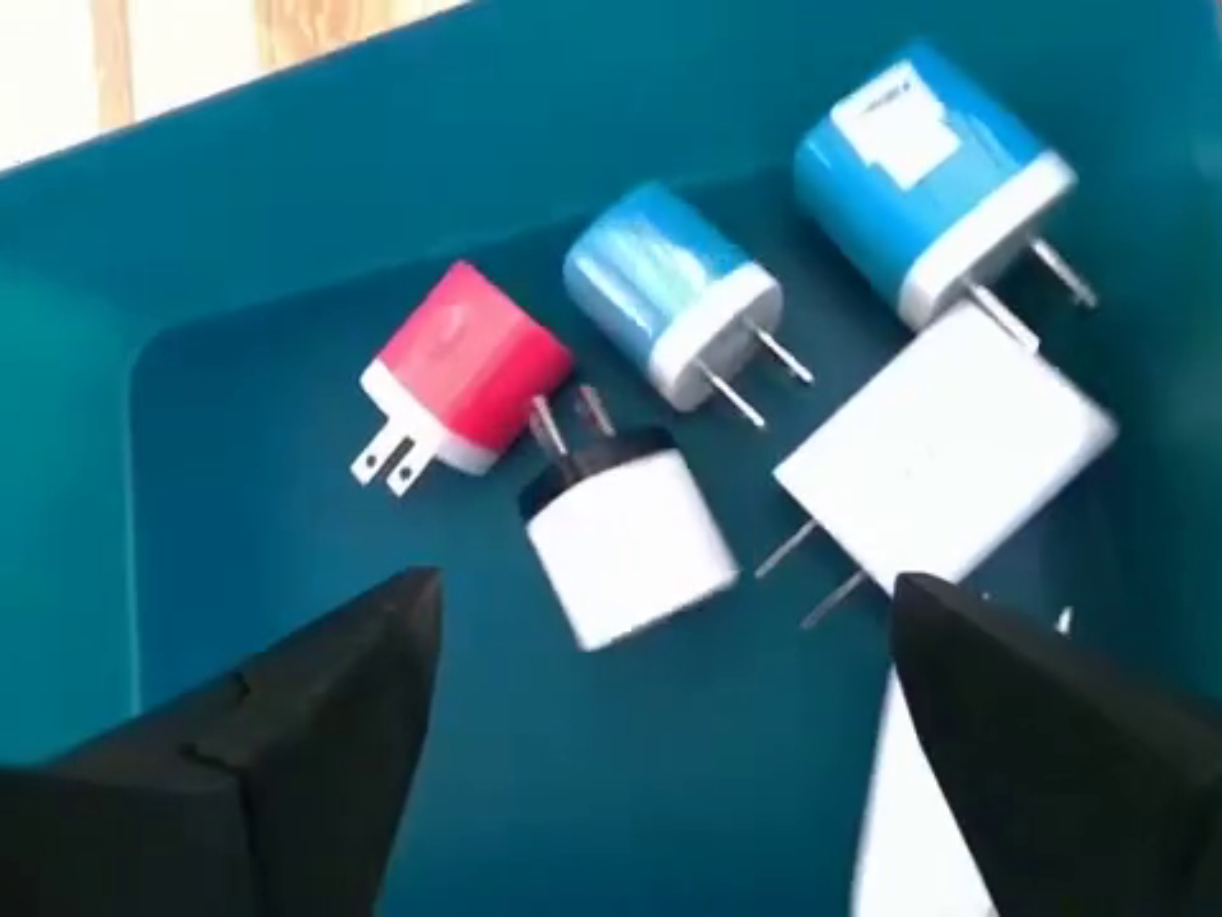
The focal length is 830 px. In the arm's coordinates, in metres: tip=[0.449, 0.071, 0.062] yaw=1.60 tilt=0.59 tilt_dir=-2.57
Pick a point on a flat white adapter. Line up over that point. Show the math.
Flat white adapter: pixel (948, 472)
Spot straight below the gripper: (751, 597)
Error right in the picture ≈ 0.038 m
Error up in the picture ≈ 0.022 m
Picture right, in the arm's axes = (cos(yaw), sin(yaw)) = (cos(1.60), sin(1.60)) = (-0.029, 1.000)
Picture up, in the arm's axes = (-sin(yaw), cos(yaw)) = (-1.000, -0.029)
Move = error right · picture right + error up · picture up = 0.038 · (-0.029, 1.000) + 0.022 · (-1.000, -0.029) = (-0.023, 0.037) m
Goal = tip + move = (0.449, 0.071) + (-0.023, 0.037) = (0.426, 0.108) m
Length of the move = √((-0.023)² + 0.037²) = 0.044 m
Lined up before moving (within 0.02 m)? 0.044 ≥ 0.02, so no
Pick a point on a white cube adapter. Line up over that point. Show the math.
White cube adapter: pixel (630, 548)
Spot straight below the gripper: (751, 597)
Error right in the picture ≈ -0.018 m
Error up in the picture ≈ 0.010 m
Picture right, in the arm's axes = (cos(yaw), sin(yaw)) = (cos(1.60), sin(1.60)) = (-0.029, 1.000)
Picture up, in the arm's axes = (-sin(yaw), cos(yaw)) = (-1.000, -0.029)
Move = error right · picture right + error up · picture up = -0.018 · (-0.029, 1.000) + 0.010 · (-1.000, -0.029) = (-0.009, -0.018) m
Goal = tip + move = (0.449, 0.071) + (-0.009, -0.018) = (0.440, 0.053) m
Length of the move = √((-0.009)² + (-0.018)²) = 0.02012 m
Lined up before moving (within 0.02 m)? 0.02012 ≥ 0.02, so no
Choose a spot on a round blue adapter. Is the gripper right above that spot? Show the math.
Round blue adapter: pixel (663, 268)
Spot straight below the gripper: (751, 597)
Error right in the picture ≈ -0.009 m
Error up in the picture ≈ 0.060 m
Picture right, in the arm's axes = (cos(yaw), sin(yaw)) = (cos(1.60), sin(1.60)) = (-0.029, 1.000)
Picture up, in the arm's axes = (-sin(yaw), cos(yaw)) = (-1.000, -0.029)
Move = error right · picture right + error up · picture up = -0.009 · (-0.029, 1.000) + 0.060 · (-1.000, -0.029) = (-0.060, -0.011) m
Goal = tip + move = (0.449, 0.071) + (-0.060, -0.011) = (0.389, 0.060) m
Length of the move = √((-0.060)² + (-0.011)²) = 0.061 m
Lined up (within 0.02 m)? 0.061 ≥ 0.02, so no
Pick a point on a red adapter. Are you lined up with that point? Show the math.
Red adapter: pixel (459, 365)
Spot straight below the gripper: (751, 597)
Error right in the picture ≈ -0.052 m
Error up in the picture ≈ 0.046 m
Picture right, in the arm's axes = (cos(yaw), sin(yaw)) = (cos(1.60), sin(1.60)) = (-0.029, 1.000)
Picture up, in the arm's axes = (-sin(yaw), cos(yaw)) = (-1.000, -0.029)
Move = error right · picture right + error up · picture up = -0.052 · (-0.029, 1.000) + 0.046 · (-1.000, -0.029) = (-0.044, -0.053) m
Goal = tip + move = (0.449, 0.071) + (-0.044, -0.053) = (0.405, 0.018) m
Length of the move = √((-0.044)² + (-0.053)²) = 0.069 m
Lined up (within 0.02 m)? 0.069 ≥ 0.02, so no
